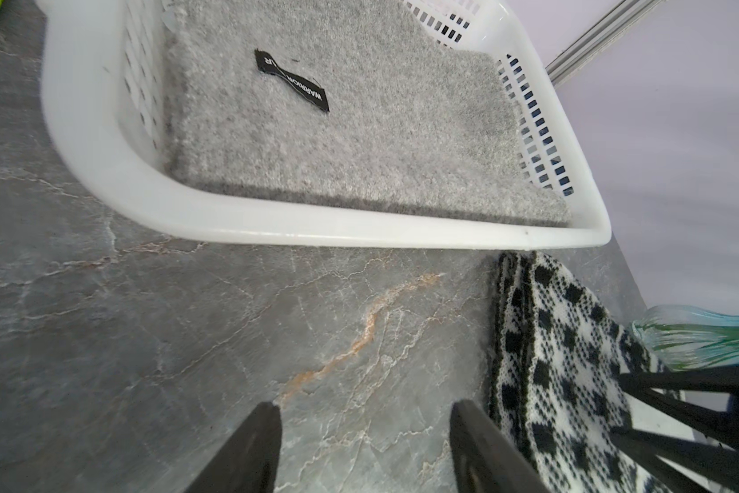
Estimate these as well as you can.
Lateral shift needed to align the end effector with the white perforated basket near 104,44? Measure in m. 0.072 m left
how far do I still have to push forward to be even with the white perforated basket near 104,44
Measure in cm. 3.7 cm
